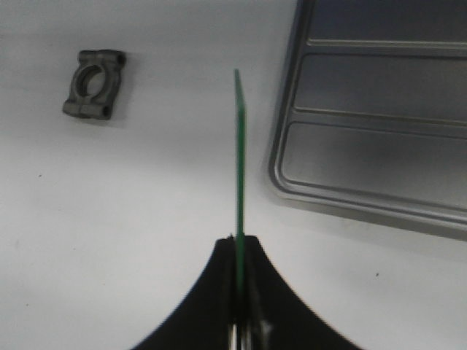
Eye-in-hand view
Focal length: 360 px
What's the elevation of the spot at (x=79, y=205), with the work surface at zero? About 0.0 cm
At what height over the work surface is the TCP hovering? About 10.6 cm
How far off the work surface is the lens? About 22.1 cm
